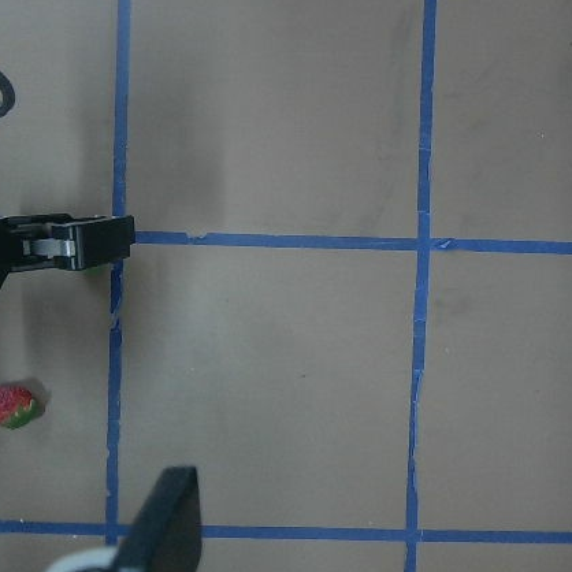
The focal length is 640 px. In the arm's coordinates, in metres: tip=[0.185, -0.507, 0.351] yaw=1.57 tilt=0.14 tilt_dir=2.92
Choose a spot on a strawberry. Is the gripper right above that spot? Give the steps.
Strawberry: at (14, 405)
Spot straight below the gripper: (347, 335)
Offset right in the picture ≈ -0.257 m
Offset up in the picture ≈ -0.045 m
Picture right, in the arm's axes = (cos(yaw), sin(yaw)) = (cos(1.57), sin(1.57)) = (0.001, 1.000)
Picture up, in the arm's axes = (-sin(yaw), cos(yaw)) = (-1.000, 0.001)
Move = offset right · picture right + offset up · picture up = -0.257 · (0.001, 1.000) + (-0.045) · (-1.000, 0.001) = (0.045, -0.257) m
New position = tip + move = (0.185, -0.507) + (0.045, -0.257) = (0.230, -0.764) m
Length of the move = √(0.045² + (-0.257)²) = 0.261 m
Lined up (within 0.02 m)? 0.261 ≥ 0.02, so no
